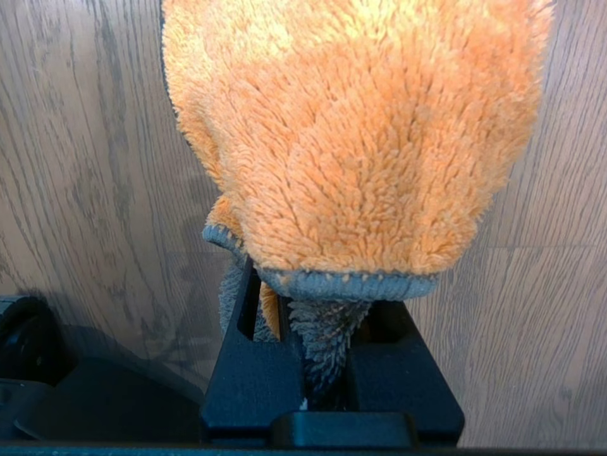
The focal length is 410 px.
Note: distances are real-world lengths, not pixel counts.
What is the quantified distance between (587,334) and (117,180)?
615 millimetres

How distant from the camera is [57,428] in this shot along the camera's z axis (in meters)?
0.366

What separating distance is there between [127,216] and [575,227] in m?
0.519

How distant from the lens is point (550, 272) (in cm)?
51.1

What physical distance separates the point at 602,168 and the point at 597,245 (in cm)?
9.4

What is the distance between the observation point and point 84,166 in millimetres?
434

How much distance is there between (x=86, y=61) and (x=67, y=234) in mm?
199

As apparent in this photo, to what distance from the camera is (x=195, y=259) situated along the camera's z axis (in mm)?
482

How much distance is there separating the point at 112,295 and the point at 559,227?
1.783ft

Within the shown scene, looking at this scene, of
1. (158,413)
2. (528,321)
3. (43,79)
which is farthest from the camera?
(528,321)

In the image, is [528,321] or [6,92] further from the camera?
[528,321]

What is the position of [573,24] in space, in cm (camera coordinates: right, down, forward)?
(25.8, -19.6, 40.6)

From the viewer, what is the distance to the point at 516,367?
1.853ft

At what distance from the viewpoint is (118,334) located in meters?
0.519

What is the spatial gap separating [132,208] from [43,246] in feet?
0.416

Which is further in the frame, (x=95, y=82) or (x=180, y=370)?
(x=180, y=370)

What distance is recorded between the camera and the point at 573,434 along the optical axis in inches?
24.08

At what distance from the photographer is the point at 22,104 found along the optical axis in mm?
406

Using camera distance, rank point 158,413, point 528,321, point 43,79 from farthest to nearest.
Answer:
point 528,321
point 158,413
point 43,79

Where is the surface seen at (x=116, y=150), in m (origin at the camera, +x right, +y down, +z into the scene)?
(-0.206, -0.085, 0.429)

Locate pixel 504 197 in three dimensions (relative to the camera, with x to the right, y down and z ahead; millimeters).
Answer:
(223, -34, 468)

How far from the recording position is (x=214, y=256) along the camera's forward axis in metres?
0.481

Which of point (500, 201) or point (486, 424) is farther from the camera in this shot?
point (486, 424)
